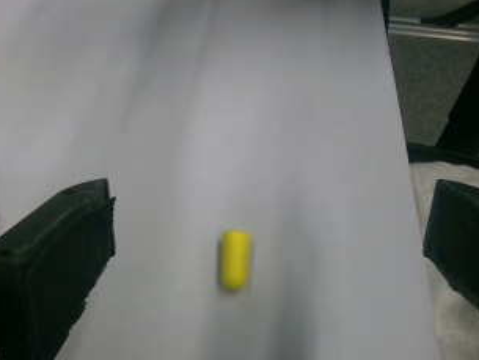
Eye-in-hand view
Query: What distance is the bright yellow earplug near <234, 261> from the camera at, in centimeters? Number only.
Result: 14.9
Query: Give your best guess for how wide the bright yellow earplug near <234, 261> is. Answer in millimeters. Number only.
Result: 12
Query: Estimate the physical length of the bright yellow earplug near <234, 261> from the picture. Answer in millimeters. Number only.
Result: 26
